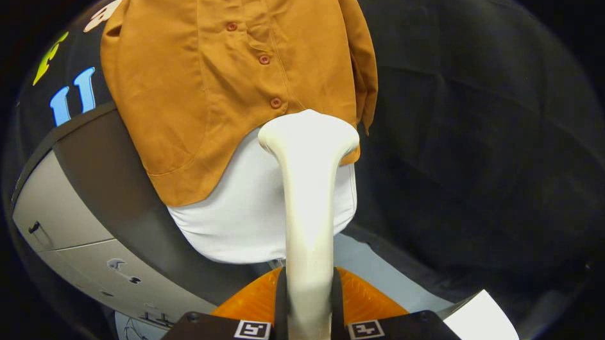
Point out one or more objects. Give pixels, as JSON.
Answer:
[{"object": "dark band", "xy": [109, 180]}, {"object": "white padded board", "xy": [236, 218]}, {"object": "grey cabinet", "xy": [67, 212]}, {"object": "bright white sheet", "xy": [484, 324]}]

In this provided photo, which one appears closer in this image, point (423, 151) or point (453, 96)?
point (453, 96)

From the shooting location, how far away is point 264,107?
0.28m

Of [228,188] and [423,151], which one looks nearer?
[228,188]

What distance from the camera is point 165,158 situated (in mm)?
260

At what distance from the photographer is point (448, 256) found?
1.878 ft

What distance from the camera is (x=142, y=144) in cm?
24.1

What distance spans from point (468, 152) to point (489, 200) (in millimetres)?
172

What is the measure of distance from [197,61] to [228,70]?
52 mm

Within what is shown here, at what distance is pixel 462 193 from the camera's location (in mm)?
500

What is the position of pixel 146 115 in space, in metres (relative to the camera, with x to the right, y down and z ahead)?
(-0.222, -0.094, 0.229)

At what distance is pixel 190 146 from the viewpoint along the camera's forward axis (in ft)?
0.88

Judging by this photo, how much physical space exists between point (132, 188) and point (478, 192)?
79.9cm

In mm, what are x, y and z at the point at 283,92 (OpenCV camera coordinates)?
(-29, -131, 288)

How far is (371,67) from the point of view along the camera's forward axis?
348 mm

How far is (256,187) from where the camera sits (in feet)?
1.04

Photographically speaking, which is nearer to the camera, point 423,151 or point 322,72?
point 322,72

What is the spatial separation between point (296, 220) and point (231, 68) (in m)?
0.25
